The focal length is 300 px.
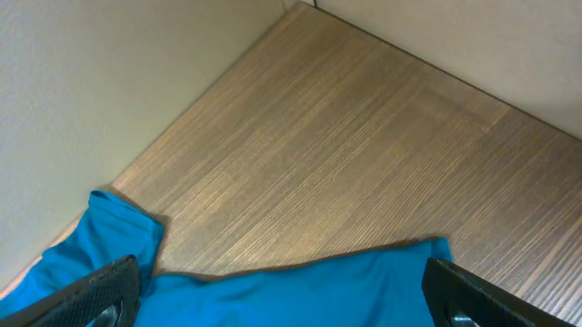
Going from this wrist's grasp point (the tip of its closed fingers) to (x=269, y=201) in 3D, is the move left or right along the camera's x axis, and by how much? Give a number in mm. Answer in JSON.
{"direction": "left", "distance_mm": 26}

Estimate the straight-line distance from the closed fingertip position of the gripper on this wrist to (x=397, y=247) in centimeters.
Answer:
28.5

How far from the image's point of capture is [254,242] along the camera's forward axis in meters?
0.39

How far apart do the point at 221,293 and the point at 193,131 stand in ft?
0.86

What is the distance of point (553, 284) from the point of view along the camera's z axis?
29.0 centimetres

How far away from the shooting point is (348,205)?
14.81 inches

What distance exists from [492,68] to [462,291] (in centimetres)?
36.7

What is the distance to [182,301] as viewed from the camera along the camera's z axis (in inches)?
15.34

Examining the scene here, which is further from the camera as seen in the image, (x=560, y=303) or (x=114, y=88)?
(x=114, y=88)

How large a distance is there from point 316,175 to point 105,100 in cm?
30.9

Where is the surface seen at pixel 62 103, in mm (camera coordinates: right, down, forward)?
(-284, -75, 368)

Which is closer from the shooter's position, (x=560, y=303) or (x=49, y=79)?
(x=560, y=303)

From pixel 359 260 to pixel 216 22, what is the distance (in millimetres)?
396

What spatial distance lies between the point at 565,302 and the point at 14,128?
62.3 cm

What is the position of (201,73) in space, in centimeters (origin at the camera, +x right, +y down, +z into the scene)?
(-14.4, -14.9, 48.9)

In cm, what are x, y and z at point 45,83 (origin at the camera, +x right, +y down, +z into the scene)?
(-28.4, -9.3, 34.2)

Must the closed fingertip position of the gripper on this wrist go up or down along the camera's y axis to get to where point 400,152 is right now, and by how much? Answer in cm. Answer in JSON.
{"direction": "up", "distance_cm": 4.8}

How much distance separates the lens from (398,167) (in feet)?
1.23

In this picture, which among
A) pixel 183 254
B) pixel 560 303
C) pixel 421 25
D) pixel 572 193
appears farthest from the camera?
pixel 183 254

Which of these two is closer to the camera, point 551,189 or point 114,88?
point 551,189

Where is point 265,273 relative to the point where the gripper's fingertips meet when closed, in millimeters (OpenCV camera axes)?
(-28, 106, 278)

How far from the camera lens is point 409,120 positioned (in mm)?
396

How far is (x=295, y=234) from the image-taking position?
38.2 cm

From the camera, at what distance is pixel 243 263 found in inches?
15.24

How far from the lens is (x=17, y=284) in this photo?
48.6 centimetres

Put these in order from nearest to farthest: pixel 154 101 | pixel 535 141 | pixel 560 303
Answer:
pixel 560 303 → pixel 535 141 → pixel 154 101

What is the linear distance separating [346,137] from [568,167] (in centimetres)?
25.0
